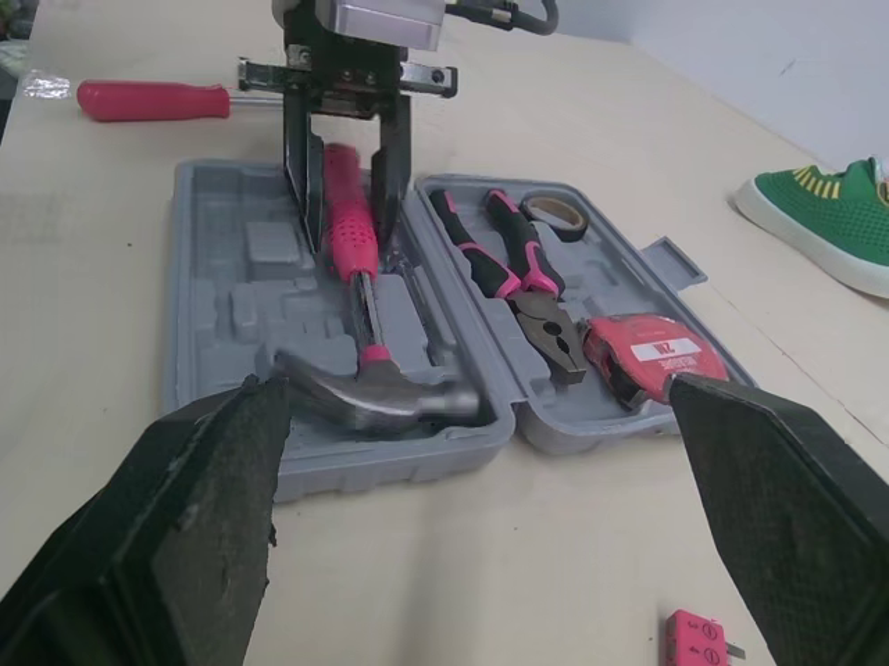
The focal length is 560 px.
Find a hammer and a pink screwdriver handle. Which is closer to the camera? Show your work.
Hammer: at (378, 401), depth ≈ 19.1 cm
Pink screwdriver handle: at (106, 100), depth ≈ 32.6 cm
Comparison: 19.1 < 32.6
Answer: hammer
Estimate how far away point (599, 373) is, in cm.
25.1
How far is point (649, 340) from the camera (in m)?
0.253
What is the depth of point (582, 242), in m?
0.330
